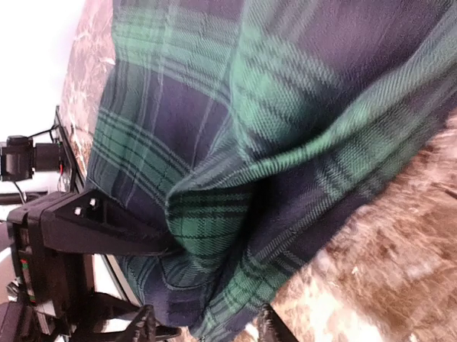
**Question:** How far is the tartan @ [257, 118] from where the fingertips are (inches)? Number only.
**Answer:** 3.0

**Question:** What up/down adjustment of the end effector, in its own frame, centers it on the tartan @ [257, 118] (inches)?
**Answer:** up 2.8

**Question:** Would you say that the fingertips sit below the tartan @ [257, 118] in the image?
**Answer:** yes

